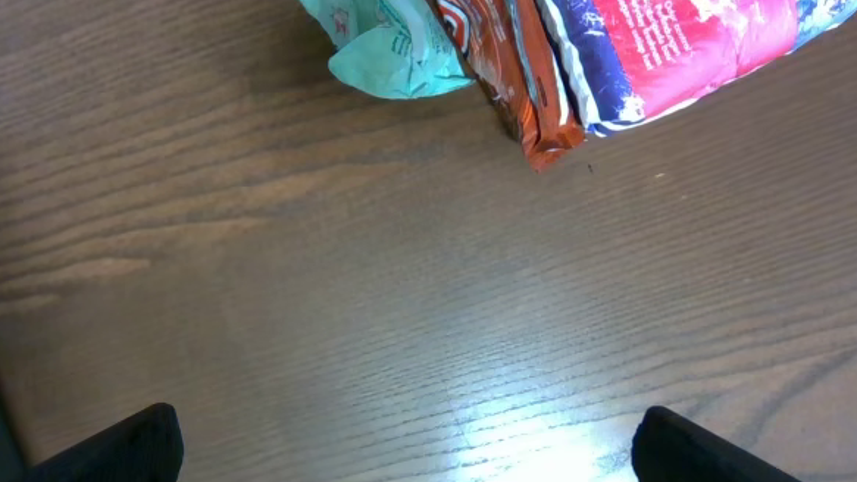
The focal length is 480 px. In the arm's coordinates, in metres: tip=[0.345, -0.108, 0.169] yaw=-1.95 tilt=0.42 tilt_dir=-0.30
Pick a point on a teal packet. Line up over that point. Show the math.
Teal packet: at (394, 59)
Where the gripper would land: (412, 311)
Offset right in the picture ≈ -0.009 m
Offset up in the picture ≈ 0.123 m
Picture right, in the arm's axes = (cos(yaw), sin(yaw)) = (cos(-1.95), sin(-1.95)) = (-0.370, -0.929)
Picture up, in the arm's axes = (-sin(yaw), cos(yaw)) = (0.929, -0.370)
Move = offset right * picture right + offset up * picture up = -0.009 * (-0.370, -0.929) + 0.123 * (0.929, -0.370) = (0.118, -0.037) m
New position = tip + move = (0.345, -0.108) + (0.118, -0.037) = (0.463, -0.145) m
Distance to move = sqrt(0.118^2 + (-0.037)^2) = 0.124 m
Lined up to begin with (within 0.02 m)? 0.124 >= 0.02, so no
